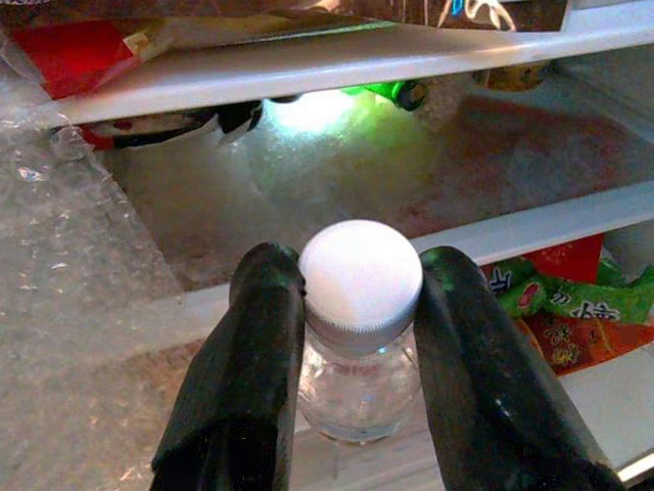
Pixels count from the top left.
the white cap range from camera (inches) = 3.5
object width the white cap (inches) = 1.0
